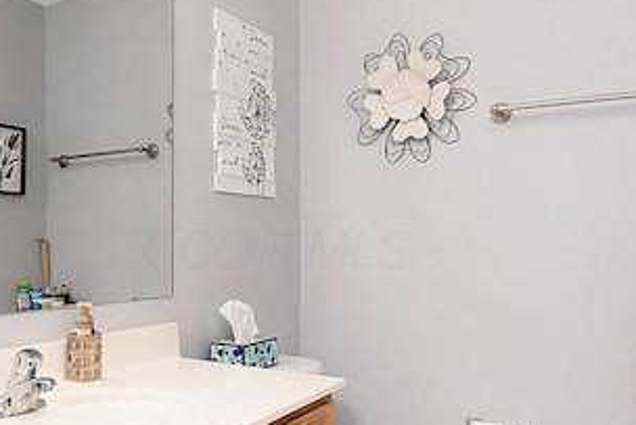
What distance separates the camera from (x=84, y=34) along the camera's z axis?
5.33ft

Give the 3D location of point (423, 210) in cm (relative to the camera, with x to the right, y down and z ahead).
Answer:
(39, 0, 234)

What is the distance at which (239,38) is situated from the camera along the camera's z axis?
7.19 ft

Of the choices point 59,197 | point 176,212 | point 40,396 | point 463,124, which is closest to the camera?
point 40,396

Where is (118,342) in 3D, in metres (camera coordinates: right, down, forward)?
(-0.56, 0.36, 1.62)

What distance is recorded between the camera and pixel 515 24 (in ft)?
7.31

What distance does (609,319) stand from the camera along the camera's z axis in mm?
2039

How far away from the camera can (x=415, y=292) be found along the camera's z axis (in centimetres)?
233

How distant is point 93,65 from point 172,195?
0.45 metres

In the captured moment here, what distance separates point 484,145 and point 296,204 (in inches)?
30.6

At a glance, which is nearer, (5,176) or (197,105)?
(5,176)

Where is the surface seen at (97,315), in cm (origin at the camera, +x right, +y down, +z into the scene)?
(-61, 28, 160)

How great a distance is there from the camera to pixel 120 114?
1718 millimetres

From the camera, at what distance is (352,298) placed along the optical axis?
96.5 inches

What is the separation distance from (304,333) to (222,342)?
0.59m

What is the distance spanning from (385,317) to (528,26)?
1.17 metres

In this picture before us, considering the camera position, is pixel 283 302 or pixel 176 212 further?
pixel 283 302

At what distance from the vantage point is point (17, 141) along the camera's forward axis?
1.43m

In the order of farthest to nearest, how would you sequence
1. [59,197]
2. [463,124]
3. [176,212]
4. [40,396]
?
1. [463,124]
2. [176,212]
3. [59,197]
4. [40,396]

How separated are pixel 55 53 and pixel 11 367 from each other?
79 cm

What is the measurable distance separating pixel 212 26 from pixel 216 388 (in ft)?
4.03

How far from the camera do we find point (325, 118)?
2.54m
